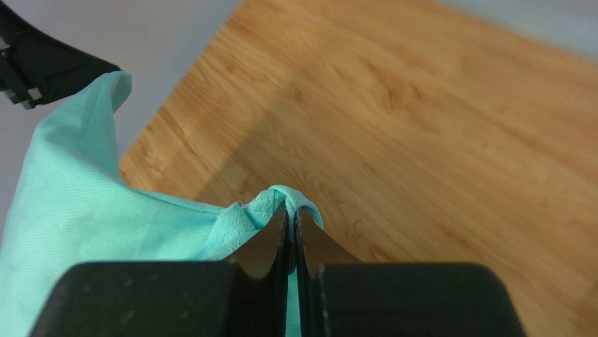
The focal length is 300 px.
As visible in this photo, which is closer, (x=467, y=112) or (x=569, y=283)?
(x=569, y=283)

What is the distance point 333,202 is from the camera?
1.475 feet

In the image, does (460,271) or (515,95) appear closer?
(460,271)

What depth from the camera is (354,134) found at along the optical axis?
18.16 inches

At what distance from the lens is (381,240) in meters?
0.407

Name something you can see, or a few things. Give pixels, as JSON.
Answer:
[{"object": "bunched hem", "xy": [270, 203]}]

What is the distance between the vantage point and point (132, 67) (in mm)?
639

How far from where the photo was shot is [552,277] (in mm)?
322

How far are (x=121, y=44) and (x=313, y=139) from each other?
44.2cm

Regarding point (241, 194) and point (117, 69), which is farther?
point (241, 194)

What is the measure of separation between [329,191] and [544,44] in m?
0.336

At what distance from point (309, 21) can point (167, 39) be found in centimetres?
31.5

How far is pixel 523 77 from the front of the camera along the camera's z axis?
1.243 ft

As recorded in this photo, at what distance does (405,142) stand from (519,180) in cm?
14.1

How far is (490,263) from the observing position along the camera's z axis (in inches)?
13.72

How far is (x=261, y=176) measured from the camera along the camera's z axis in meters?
0.516

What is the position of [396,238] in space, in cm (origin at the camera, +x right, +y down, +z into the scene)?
(13.5, 9.3, 40.0)

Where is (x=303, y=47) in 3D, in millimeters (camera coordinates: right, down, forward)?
(16, -216, 543)
